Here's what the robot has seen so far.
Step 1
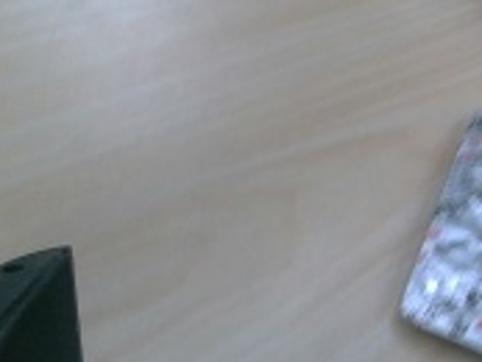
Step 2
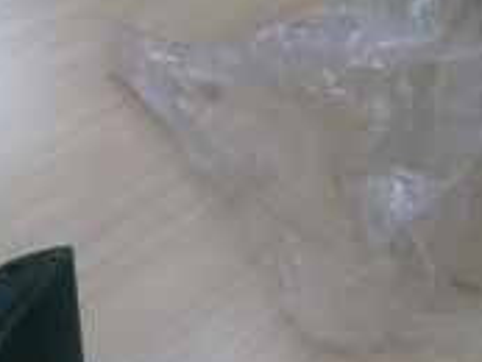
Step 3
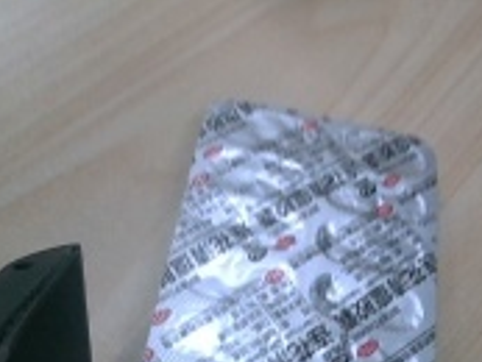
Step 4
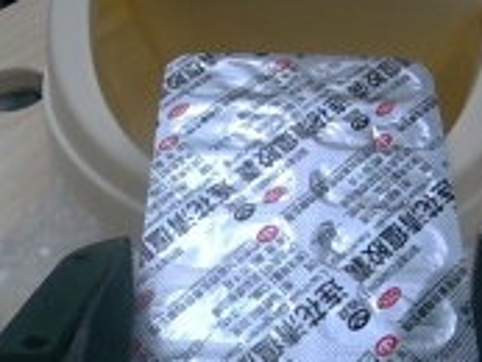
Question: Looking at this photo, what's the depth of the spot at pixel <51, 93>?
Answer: 15.8 centimetres

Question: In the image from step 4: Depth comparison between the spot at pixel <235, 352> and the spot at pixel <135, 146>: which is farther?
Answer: the spot at pixel <135, 146>

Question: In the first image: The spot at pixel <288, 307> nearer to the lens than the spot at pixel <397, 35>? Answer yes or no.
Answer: yes

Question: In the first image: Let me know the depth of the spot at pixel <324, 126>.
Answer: 19.9 centimetres

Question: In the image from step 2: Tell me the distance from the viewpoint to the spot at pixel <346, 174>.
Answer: 19.8 centimetres

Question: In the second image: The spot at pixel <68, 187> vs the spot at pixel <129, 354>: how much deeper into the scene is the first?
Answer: 5.2 centimetres

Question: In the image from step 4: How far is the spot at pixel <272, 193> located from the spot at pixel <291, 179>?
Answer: 0.5 centimetres

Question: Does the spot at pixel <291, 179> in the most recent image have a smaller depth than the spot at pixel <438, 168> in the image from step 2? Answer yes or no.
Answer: yes

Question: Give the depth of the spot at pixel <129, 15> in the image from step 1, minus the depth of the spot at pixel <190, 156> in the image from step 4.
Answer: 11.4 centimetres

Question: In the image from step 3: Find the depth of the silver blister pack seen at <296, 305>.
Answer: 12.3 centimetres

